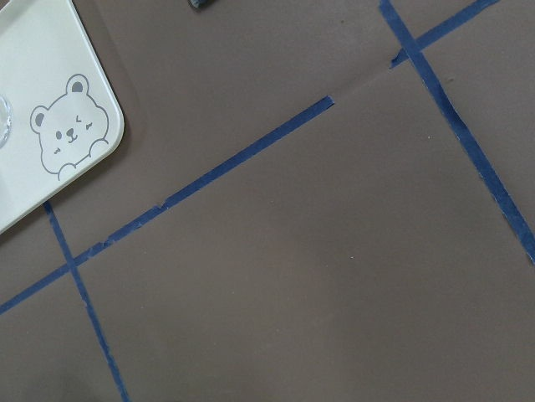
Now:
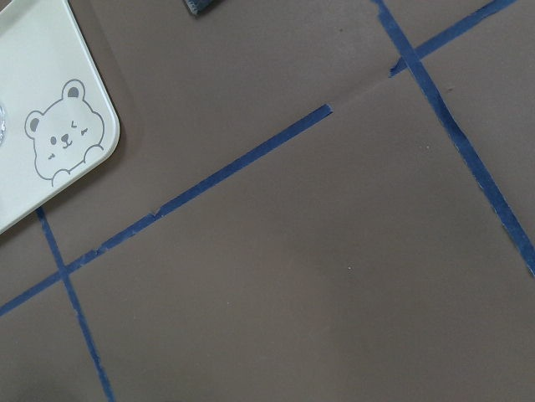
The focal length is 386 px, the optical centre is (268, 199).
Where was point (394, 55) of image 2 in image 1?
[395, 46]
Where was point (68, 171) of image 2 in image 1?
[74, 165]
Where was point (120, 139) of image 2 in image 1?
[125, 133]
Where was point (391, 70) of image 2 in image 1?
[392, 61]
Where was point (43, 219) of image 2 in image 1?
[51, 213]
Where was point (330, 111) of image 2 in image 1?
[332, 103]
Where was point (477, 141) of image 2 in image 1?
[478, 131]
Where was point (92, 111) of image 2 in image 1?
[96, 106]
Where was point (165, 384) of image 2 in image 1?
[173, 372]
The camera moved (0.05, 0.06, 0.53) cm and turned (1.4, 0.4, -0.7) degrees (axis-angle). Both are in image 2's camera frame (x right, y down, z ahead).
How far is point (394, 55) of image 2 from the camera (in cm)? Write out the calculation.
Same point in image 1: (395, 46)
Lens distortion: small
With the camera's turn undone = (395, 46) rotated by (-1.4, -0.4, 0.7) degrees = (393, 59)
Disparity in y = 59 - 55 = 4 px, too small to triangulate
Depth ≈ 30.7 cm
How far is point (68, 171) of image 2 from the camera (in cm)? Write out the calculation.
Same point in image 1: (74, 165)
Lens distortion: small
With the camera's turn undone = (74, 165) rotated by (-1.4, -0.4, 0.7) degrees = (71, 172)
Disparity in x = 71 - 68 = 3 px, too small to triangulate
Depth ≈ 41.1 cm
